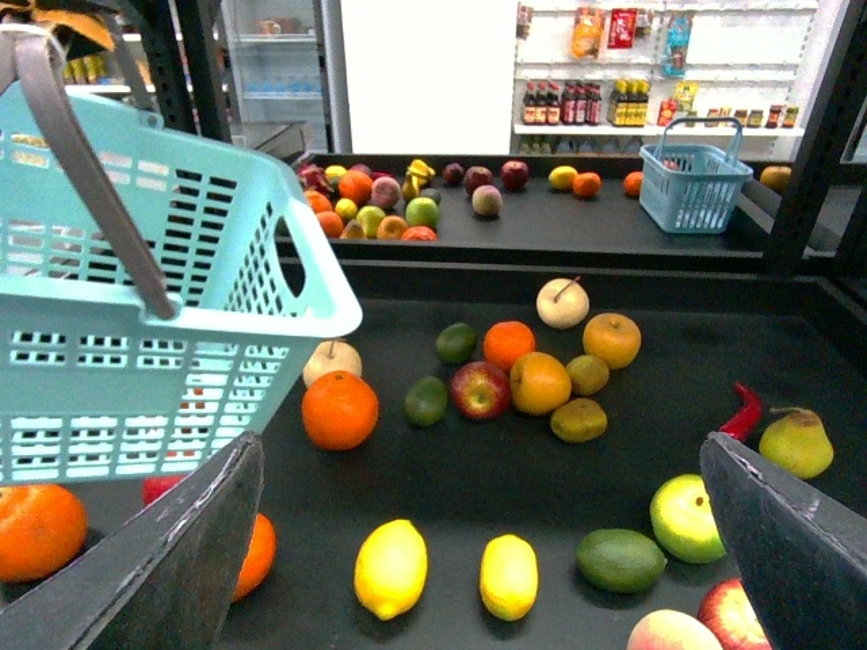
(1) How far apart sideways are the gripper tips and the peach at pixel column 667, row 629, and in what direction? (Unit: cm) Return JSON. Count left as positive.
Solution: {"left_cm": -18.2}
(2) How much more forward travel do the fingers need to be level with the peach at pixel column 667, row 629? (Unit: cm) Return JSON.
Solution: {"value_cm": 18.1}
